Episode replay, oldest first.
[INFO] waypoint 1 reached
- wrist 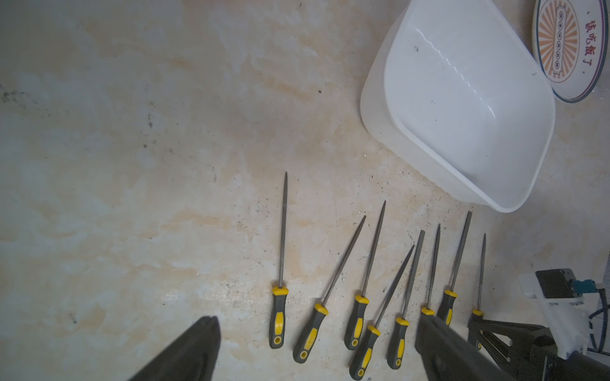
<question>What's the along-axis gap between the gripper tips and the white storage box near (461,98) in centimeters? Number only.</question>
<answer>24.9</answer>
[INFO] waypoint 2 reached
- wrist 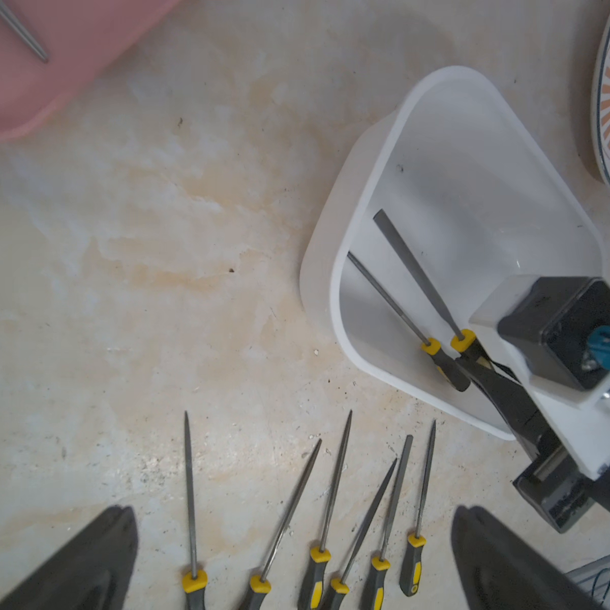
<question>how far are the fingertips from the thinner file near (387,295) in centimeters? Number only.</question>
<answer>19.5</answer>
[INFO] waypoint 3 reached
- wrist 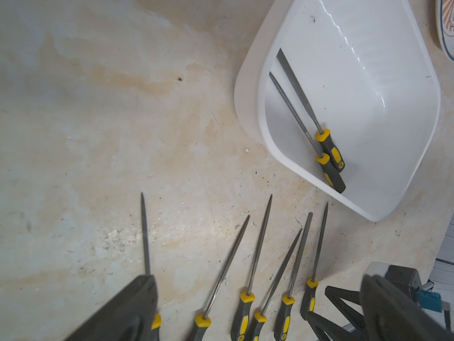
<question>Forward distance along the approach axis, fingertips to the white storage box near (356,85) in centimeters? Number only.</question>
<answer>20.4</answer>
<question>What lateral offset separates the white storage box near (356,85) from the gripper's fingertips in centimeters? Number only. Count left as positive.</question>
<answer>-12.6</answer>
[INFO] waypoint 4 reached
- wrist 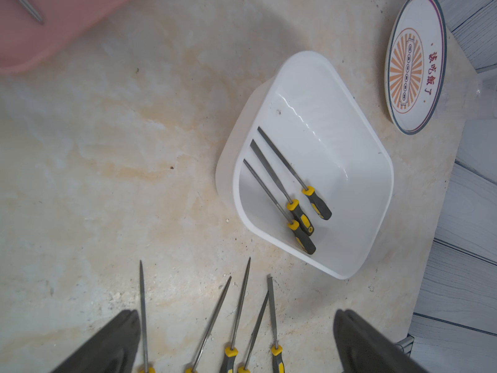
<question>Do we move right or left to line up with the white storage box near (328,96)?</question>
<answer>right</answer>
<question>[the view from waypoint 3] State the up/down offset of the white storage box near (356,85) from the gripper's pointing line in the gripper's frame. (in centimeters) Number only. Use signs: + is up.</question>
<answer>3.8</answer>
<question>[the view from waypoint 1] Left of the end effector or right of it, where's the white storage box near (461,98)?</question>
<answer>right</answer>
